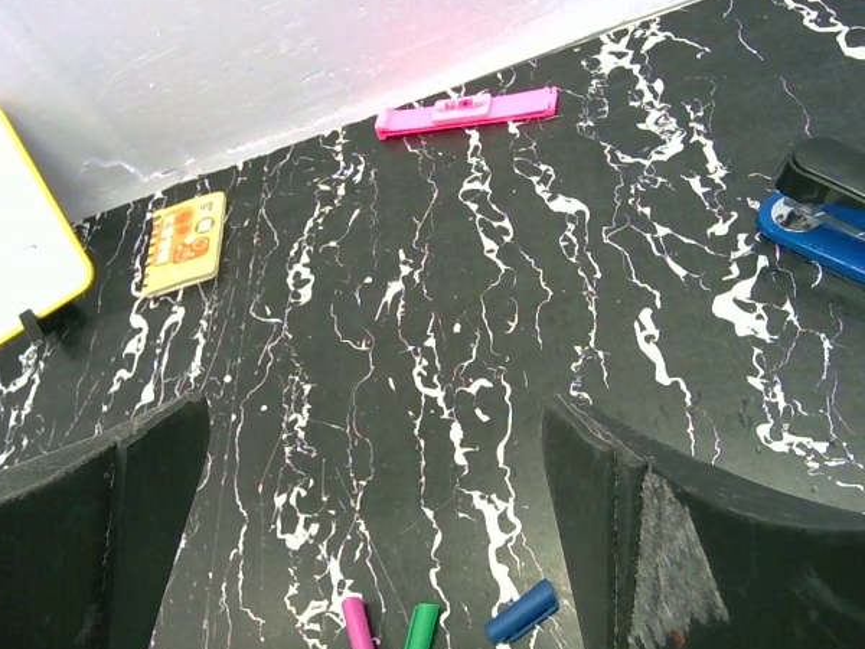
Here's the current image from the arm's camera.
Relative to where the blue cap located at 513,623 is, is the pink bar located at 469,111 farther from the lens or closer to it?
Answer: farther
For reaching the blue cap located at 513,623, does the pink bar go up or down in the picture?
Answer: down
Does going left move the gripper toward the pink bar? Yes or no?
Answer: no
Which side should the blue cap located at 513,623 be moved toward, right or left in this photo, to come in line with the gripper?
Answer: left
